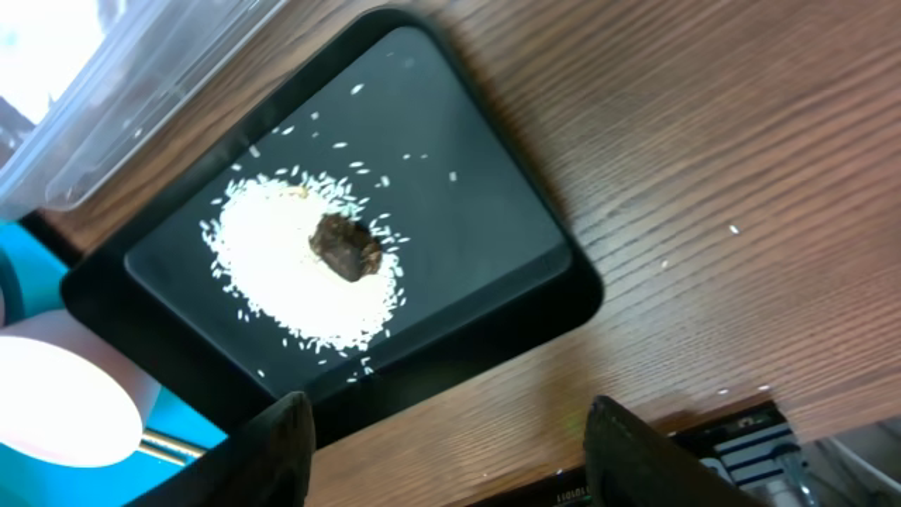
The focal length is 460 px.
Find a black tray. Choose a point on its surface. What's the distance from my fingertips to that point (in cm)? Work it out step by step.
Where the fingertips would meet: at (445, 419), depth ≈ 9.5 cm
Black tray: at (501, 282), depth ≈ 28.5 cm
Forward = object depth − fingertip depth = 28.5 − 9.5 = 19.0 cm
Right of the fingertips ≈ 3.5 cm
Down from the fingertips ≈ -1.6 cm
Straight-line distance = √(forward² + right² + down²) = √(19.0² + 3.5² + (-1.6)²) = 19.4 cm
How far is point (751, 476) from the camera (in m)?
0.32
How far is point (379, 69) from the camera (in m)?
0.23
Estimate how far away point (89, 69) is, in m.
0.14
